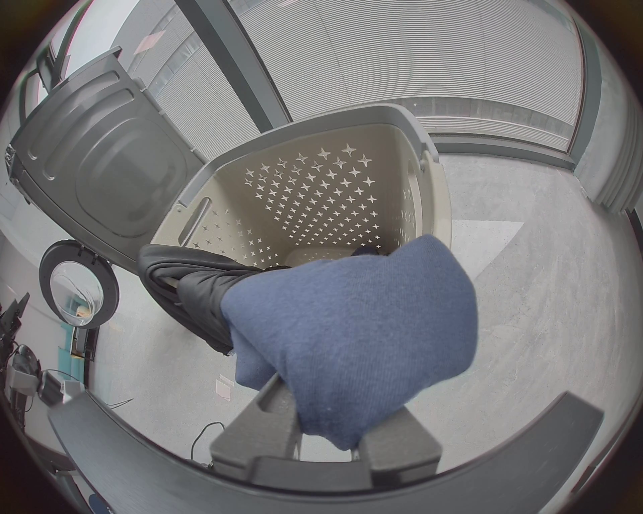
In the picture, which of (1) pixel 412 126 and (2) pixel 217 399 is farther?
(2) pixel 217 399

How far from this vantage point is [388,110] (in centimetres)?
15.2

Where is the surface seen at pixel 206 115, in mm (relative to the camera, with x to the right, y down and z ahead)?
(-588, -720, 628)

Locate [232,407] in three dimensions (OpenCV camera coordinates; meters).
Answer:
(-0.262, 0.444, 0.374)

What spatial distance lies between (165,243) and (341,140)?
33.2 centimetres

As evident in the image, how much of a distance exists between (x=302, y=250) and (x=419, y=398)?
0.490 metres

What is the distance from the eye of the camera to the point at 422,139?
0.102 metres

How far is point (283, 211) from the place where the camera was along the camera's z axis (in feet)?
1.310

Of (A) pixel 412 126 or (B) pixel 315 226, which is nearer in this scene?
(A) pixel 412 126

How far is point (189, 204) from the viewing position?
0.276m

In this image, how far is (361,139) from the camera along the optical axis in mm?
206

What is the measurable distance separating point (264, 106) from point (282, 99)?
145 millimetres

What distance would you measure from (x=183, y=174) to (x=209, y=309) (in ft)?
1.574

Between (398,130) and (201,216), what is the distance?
1.184 feet

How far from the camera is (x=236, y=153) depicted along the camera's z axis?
0.894 feet

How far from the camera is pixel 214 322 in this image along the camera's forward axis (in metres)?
0.147

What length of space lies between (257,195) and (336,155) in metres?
0.206

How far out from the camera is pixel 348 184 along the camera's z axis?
28.5 centimetres

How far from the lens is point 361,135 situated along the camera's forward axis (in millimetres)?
200

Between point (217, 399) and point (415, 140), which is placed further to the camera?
point (217, 399)

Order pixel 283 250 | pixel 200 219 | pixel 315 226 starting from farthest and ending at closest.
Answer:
pixel 283 250 → pixel 315 226 → pixel 200 219

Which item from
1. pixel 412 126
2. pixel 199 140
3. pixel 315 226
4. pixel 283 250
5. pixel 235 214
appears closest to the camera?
pixel 412 126

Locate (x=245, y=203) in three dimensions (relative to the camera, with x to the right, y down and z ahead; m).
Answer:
(-0.175, -0.122, 0.371)
